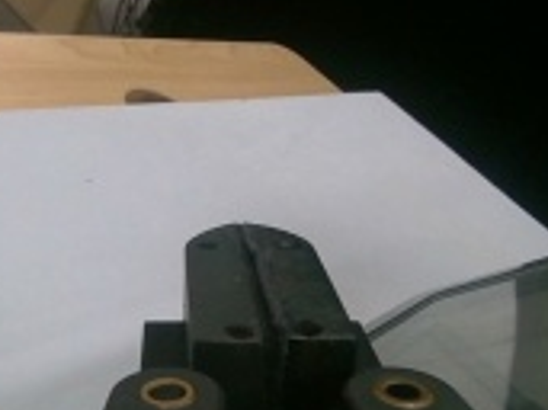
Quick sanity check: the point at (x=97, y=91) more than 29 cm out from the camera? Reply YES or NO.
YES

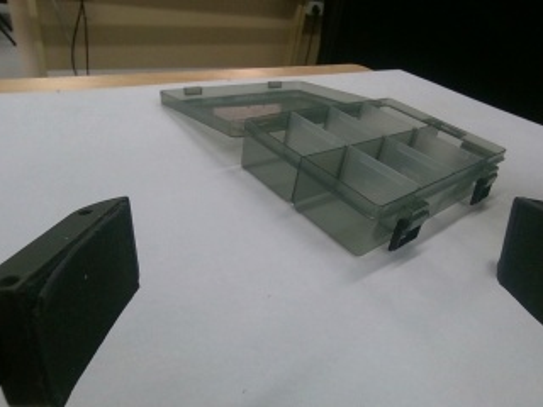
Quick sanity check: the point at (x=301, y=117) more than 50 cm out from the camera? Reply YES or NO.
NO

